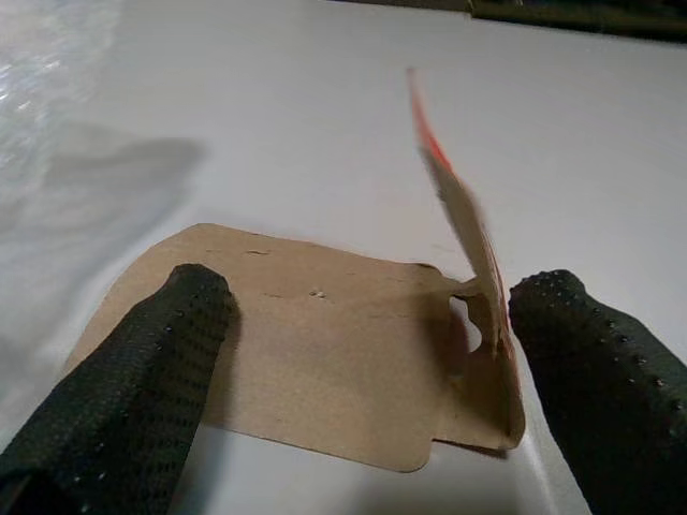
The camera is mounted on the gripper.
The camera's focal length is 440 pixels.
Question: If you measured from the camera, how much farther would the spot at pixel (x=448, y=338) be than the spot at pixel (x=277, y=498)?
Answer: 25 mm

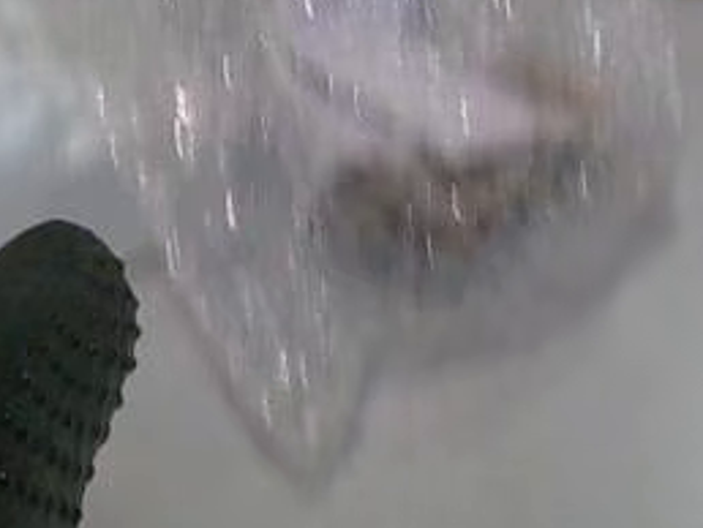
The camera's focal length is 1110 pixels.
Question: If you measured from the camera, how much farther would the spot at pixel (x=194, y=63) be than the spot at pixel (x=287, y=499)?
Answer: 35 mm

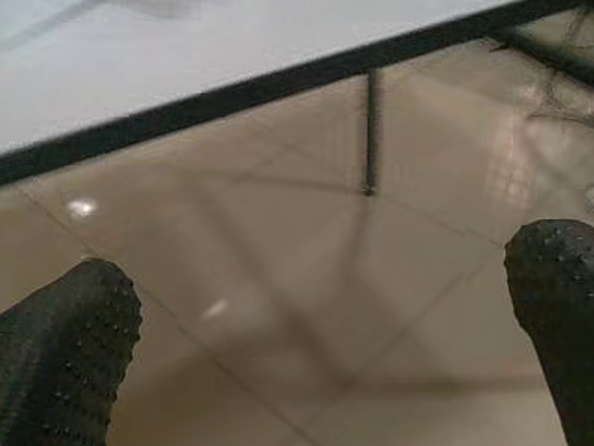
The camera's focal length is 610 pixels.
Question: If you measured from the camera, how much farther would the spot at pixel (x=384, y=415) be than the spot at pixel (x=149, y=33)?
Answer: 589 mm

